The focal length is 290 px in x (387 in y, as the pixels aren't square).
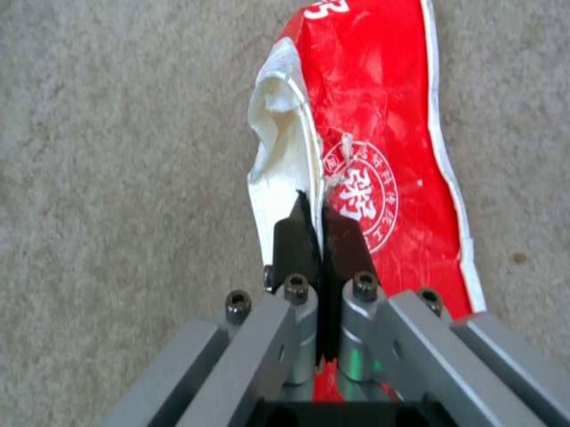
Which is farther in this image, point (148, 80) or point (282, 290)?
point (148, 80)

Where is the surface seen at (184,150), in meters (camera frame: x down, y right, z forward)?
(-0.027, -0.060, 0.170)

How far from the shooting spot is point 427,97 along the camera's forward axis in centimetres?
14.0

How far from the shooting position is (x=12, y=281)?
194 millimetres

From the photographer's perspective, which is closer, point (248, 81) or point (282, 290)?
point (282, 290)

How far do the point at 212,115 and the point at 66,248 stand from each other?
0.117 m

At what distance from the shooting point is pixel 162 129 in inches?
6.86

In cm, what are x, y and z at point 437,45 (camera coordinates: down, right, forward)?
(-6.1, 7.4, 14.1)

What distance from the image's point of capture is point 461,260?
0.133m

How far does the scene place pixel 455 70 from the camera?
0.455 ft

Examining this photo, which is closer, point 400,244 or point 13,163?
point 400,244

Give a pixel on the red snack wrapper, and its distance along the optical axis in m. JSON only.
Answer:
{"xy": [386, 148], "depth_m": 0.139}

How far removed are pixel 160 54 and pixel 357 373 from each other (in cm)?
17.4

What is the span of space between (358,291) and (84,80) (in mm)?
205

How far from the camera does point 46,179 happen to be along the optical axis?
0.632 feet

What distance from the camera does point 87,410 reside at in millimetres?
173

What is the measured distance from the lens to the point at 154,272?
0.555 feet

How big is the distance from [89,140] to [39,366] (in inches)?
4.44
